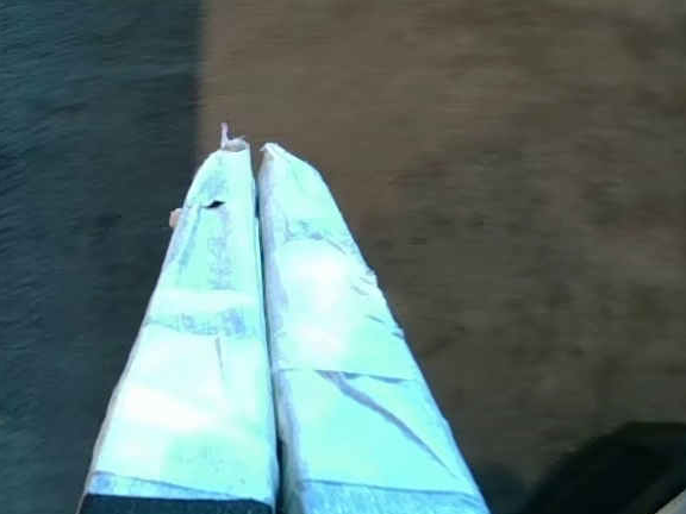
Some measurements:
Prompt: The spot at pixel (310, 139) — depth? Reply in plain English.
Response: About 24.0 inches from the camera.

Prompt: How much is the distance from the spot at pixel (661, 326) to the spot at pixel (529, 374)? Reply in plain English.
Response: Somewhere around 4.3 inches.

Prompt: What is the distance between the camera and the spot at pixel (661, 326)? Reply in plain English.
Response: About 26.0 inches.

